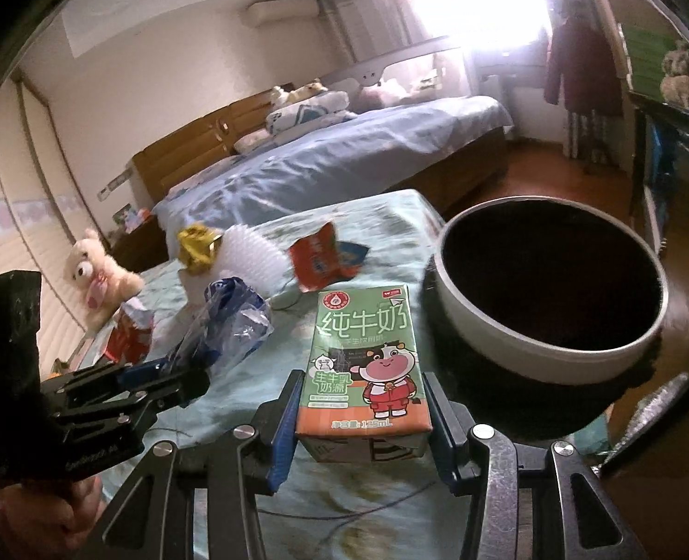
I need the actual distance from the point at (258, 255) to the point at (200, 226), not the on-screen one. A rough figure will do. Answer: about 85 millimeters
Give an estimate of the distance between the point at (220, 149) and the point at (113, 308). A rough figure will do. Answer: about 2285 millimeters
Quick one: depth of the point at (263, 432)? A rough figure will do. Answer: about 76 millimeters
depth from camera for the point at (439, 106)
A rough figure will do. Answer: about 1119 millimeters
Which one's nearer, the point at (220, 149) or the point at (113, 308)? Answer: the point at (113, 308)
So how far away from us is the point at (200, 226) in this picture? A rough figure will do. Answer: about 300 millimeters
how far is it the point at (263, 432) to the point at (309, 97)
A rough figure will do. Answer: about 2116 millimeters
